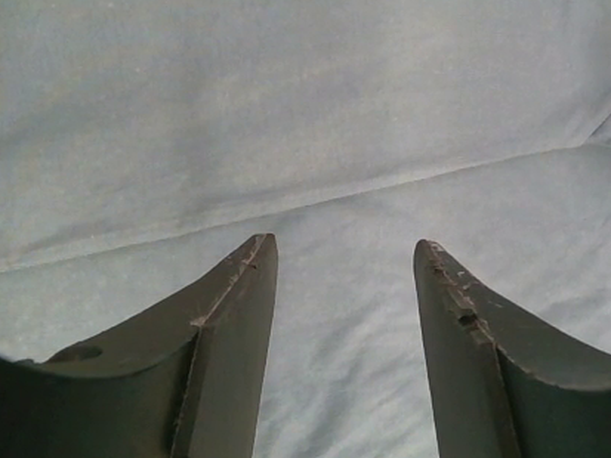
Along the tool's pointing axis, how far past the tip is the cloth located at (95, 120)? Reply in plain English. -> 10.6 centimetres.
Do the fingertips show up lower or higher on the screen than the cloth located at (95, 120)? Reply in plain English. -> The fingertips are lower in the picture.
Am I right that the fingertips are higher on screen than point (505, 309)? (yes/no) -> Yes.
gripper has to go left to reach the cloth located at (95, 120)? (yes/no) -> Yes.
